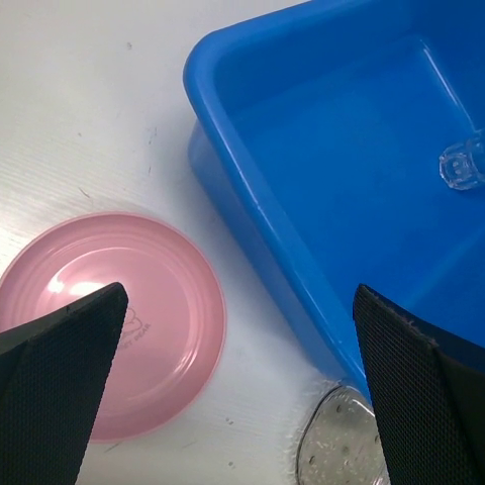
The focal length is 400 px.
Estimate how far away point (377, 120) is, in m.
0.538
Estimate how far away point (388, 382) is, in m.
0.110
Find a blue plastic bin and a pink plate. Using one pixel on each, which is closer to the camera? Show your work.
Blue plastic bin: pixel (330, 105), depth ≈ 50.8 cm
Pink plate: pixel (169, 351), depth ≈ 37.9 cm
Comparison: 37.9 < 50.8
Closer to the camera: pink plate
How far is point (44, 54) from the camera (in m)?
0.376
